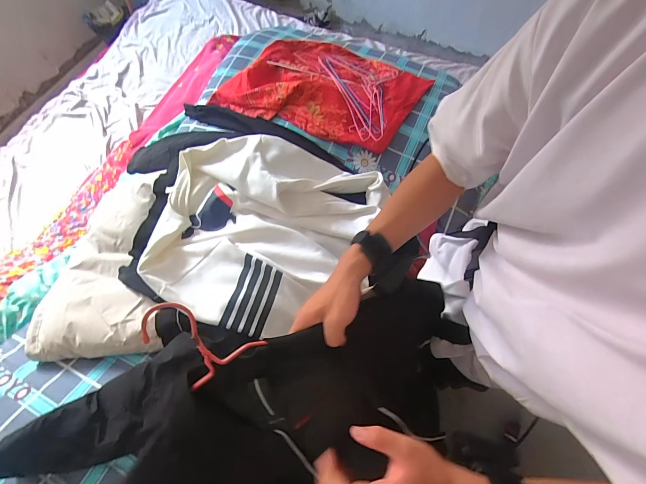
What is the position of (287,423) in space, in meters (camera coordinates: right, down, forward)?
(-0.044, 0.227, 0.401)

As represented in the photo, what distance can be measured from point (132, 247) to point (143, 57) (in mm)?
1171

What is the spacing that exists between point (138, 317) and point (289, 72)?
35.46 inches

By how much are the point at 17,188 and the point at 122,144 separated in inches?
18.48

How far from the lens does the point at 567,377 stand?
0.26 meters

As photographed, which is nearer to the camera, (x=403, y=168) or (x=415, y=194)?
(x=415, y=194)

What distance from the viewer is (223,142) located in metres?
0.88

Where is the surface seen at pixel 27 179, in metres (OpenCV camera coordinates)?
(-1.237, -0.260, 1.340)

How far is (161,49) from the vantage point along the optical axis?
154.6 cm

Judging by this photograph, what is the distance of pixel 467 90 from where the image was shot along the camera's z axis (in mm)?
372

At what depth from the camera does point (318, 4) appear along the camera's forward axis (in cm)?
238.3

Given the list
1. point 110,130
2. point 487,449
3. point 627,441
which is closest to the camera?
point 627,441

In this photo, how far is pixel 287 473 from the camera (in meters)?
0.42

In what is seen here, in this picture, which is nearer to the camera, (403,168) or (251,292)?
(251,292)

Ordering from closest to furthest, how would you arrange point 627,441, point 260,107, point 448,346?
point 627,441
point 448,346
point 260,107

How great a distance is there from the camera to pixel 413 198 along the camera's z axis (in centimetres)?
44.4

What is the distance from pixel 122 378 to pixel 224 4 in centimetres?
173.0

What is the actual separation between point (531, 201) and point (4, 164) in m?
1.89

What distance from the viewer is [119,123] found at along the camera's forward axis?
1376 millimetres

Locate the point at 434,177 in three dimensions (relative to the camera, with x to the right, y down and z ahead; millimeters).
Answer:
(155, -90, 447)

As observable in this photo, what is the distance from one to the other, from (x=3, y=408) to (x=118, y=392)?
278mm

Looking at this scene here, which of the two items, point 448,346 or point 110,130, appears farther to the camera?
point 110,130

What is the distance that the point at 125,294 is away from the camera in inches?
30.51
